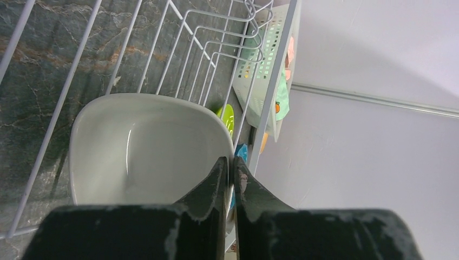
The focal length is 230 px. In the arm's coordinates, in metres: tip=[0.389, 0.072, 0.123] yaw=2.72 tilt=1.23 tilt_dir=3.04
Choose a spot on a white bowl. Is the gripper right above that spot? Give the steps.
White bowl: pixel (150, 140)
Where the gripper would land: (124, 134)
Gap right in the image ≈ 0.009 m
Gap up in the image ≈ -0.007 m
Image right, in the arm's axes = (cos(yaw), sin(yaw)) = (cos(2.72), sin(2.72)) = (-0.912, 0.409)
Image up, in the arm's axes = (-sin(yaw), cos(yaw)) = (-0.409, -0.912)
Move = gap right × image right + gap up × image up = 0.009 × (-0.912, 0.409) + (-0.007) × (-0.409, -0.912) = (-0.005, 0.010) m
Goal = tip + move = (0.389, 0.072) + (-0.005, 0.010) = (0.384, 0.082) m
Distance to move = √((-0.005)² + 0.010²) = 0.011 m
Lined up (within 0.02 m)? 0.011 < 0.02, so yes
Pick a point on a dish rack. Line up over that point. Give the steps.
Dish rack: pixel (24, 230)
Where the gripper would land: (124, 134)
Gap right in the image ≈ -0.067 m
Gap up in the image ≈ -0.043 m
Image right, in the arm's axes = (cos(yaw), sin(yaw)) = (cos(2.72), sin(2.72)) = (-0.912, 0.409)
Image up, in the arm's axes = (-sin(yaw), cos(yaw)) = (-0.409, -0.912)
Move = gap right × image right + gap up × image up = -0.067 × (-0.912, 0.409) + (-0.043) × (-0.409, -0.912) = (0.079, 0.012) m
Goal = tip + move = (0.389, 0.072) + (0.079, 0.012) = (0.468, 0.084) m
Distance to move = √(0.079² + 0.012²) = 0.080 m
Lined up before moving (within 0.02 m)? 0.080 ≥ 0.02, so no
